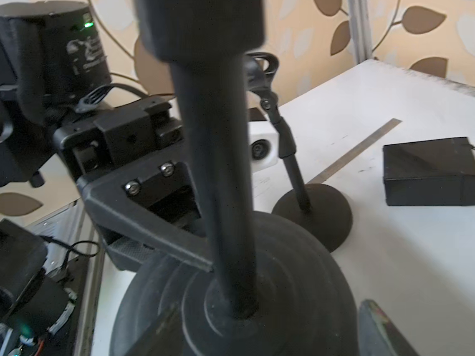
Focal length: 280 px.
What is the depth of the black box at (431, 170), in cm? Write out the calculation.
Real span ≈ 8.0 cm
Edge pixels: (431, 140), (432, 205)
Span in the image = √((432 - 431)² + (205 - 140)²) = 65 px
Depth = focal length · real span / span in the image = 280 · 8.0 / 65 = 34.5 cm
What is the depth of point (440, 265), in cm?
29.3
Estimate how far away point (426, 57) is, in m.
0.58
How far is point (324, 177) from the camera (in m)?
0.45
